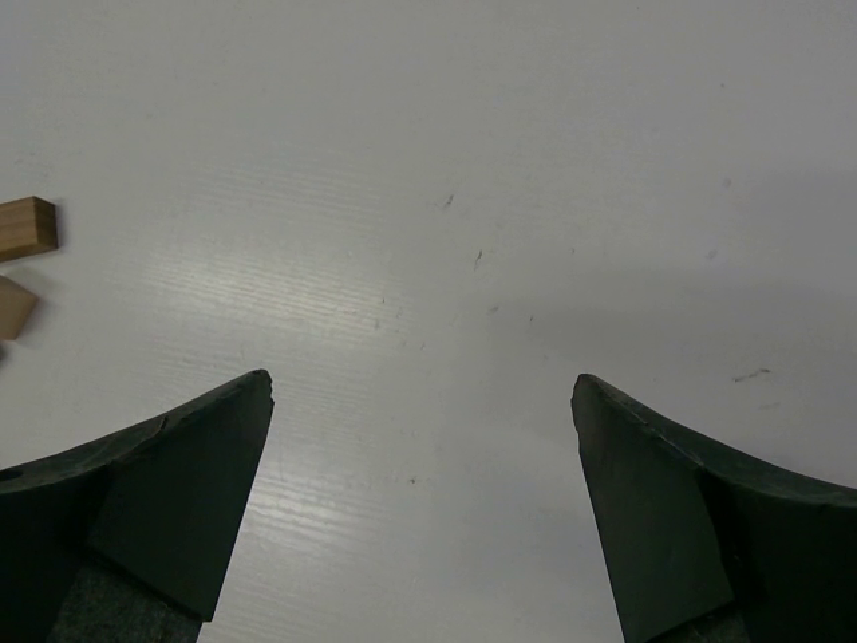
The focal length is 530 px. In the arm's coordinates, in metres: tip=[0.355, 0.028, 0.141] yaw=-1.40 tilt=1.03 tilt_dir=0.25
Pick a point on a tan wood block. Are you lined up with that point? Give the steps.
Tan wood block: pixel (28, 220)
Where the gripper would land if lowered vertically: (462, 390)
Error right in the image ≈ -0.251 m
Error up in the image ≈ 0.095 m
Image right, in the arm's axes = (cos(yaw), sin(yaw)) = (cos(-1.40), sin(-1.40)) = (0.170, -0.985)
Image up, in the arm's axes = (-sin(yaw), cos(yaw)) = (0.985, 0.170)
Move = error right · image right + error up · image up = -0.251 · (0.170, -0.985) + 0.095 · (0.985, 0.170) = (0.051, 0.263) m
New position = tip + move = (0.355, 0.028) + (0.051, 0.263) = (0.406, 0.291) m
Length of the move = √(0.051² + 0.263²) = 0.268 m
Lined up (within 0.02 m)? 0.268 ≥ 0.02, so no
